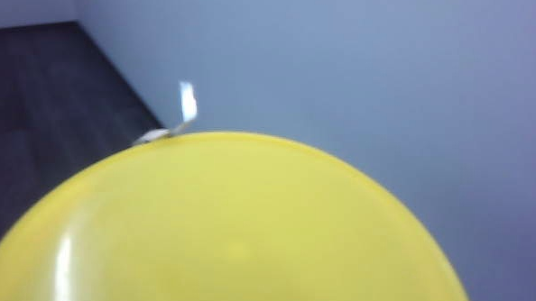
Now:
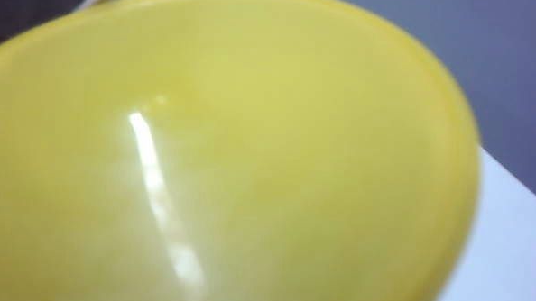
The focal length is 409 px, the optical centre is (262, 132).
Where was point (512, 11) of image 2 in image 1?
[346, 153]
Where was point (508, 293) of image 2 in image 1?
out of view
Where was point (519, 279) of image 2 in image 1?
out of view
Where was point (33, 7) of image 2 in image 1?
out of view
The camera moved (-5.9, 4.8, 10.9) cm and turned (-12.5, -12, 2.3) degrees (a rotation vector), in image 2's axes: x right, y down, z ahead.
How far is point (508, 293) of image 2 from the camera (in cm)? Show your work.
In image 1: out of view, so can't triangulate
Depth ≈ 23.7 cm
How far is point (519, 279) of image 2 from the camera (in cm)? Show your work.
In image 1: out of view, so can't triangulate
Depth ≈ 24.2 cm
